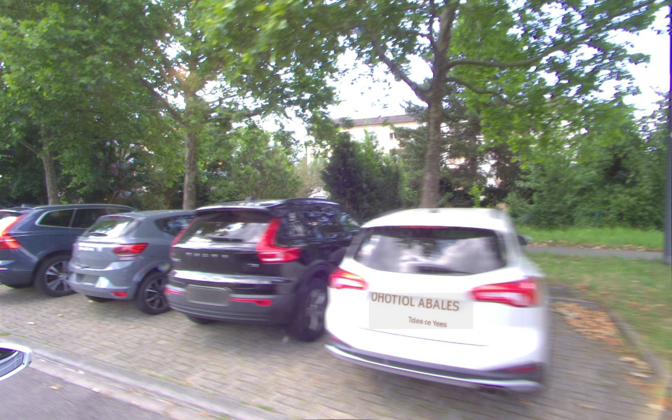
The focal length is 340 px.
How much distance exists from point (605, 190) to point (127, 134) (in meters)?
26.3

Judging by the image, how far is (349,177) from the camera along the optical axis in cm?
1587

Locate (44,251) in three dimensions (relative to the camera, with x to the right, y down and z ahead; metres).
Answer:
(-5.15, 0.59, 6.06)

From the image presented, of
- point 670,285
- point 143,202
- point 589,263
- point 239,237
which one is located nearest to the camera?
point 239,237

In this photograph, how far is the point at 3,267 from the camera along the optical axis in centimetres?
573

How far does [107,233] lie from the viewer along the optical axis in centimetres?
497

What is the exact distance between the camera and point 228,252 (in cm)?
356

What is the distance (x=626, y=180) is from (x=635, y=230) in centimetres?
577

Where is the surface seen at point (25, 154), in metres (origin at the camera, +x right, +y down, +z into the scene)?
(-25.17, -4.78, 27.83)

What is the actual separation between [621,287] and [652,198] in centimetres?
1445

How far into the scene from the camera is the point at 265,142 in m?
18.0

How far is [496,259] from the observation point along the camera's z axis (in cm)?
251

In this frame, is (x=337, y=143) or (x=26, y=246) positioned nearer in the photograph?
(x=26, y=246)

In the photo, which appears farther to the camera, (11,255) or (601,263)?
(601,263)

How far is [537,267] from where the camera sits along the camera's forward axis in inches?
122

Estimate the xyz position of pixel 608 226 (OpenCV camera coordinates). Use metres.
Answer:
(12.95, 0.46, 16.37)

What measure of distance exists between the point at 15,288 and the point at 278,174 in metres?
15.6

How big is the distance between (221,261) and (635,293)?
20.0 feet

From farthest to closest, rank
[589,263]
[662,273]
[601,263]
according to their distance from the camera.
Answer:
1. [601,263]
2. [589,263]
3. [662,273]

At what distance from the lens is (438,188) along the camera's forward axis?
9.38 m

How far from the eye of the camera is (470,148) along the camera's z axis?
22367 millimetres

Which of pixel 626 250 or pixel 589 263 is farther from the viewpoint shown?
pixel 626 250

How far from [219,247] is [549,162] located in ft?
55.9
